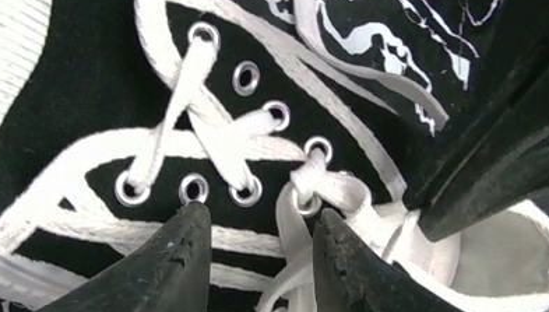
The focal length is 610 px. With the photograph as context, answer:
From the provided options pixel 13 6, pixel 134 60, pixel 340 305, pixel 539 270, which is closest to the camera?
pixel 340 305

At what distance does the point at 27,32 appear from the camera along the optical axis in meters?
0.125

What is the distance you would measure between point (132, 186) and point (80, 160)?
1.4cm

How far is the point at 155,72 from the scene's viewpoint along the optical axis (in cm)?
14.0

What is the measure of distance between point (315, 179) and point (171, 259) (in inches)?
2.31

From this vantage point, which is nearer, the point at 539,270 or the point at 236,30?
the point at 236,30

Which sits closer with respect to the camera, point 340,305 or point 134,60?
point 340,305

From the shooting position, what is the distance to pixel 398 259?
163 millimetres

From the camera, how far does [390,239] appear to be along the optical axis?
0.158m

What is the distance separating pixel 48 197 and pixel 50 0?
42 mm

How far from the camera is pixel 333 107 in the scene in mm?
165

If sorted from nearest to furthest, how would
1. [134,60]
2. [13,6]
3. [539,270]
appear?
1. [13,6]
2. [134,60]
3. [539,270]

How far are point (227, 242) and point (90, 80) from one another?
0.052 meters

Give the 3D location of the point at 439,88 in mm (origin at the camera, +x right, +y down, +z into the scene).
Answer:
(85, -35, 312)

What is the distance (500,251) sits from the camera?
225 mm

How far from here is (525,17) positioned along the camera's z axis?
0.121 metres

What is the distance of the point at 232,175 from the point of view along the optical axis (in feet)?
0.499

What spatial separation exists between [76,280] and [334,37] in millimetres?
157

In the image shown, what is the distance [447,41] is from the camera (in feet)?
1.040

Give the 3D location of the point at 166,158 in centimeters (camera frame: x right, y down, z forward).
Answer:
(-2.6, 0.1, 14.4)

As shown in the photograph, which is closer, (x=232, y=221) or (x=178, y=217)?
(x=178, y=217)

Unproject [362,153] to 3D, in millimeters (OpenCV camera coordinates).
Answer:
(25, -1, 169)
